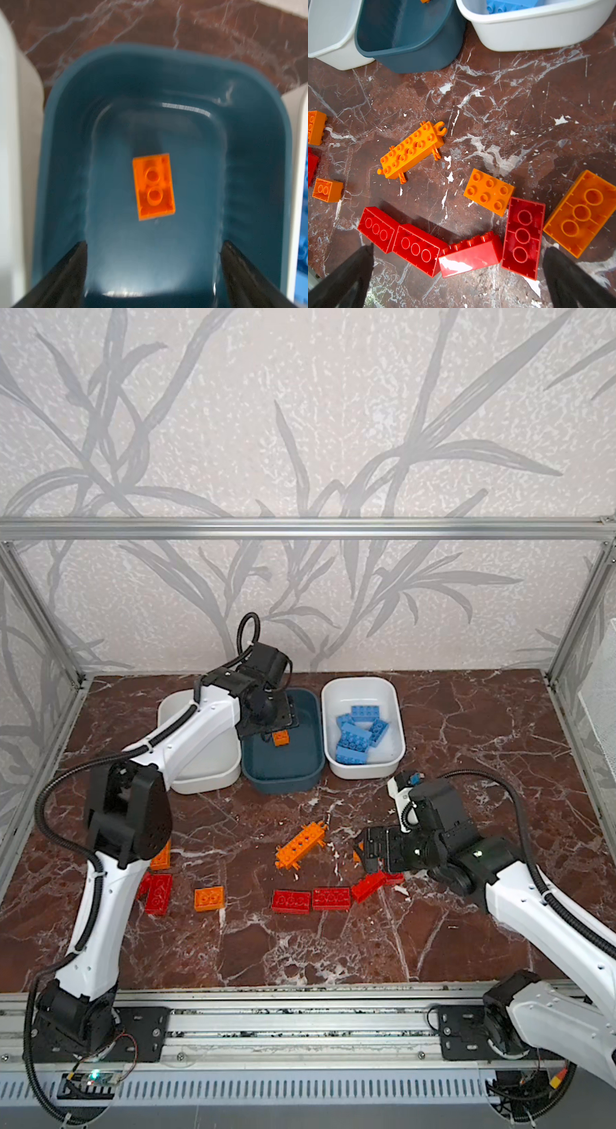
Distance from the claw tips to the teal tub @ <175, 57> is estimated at 10.9 cm.
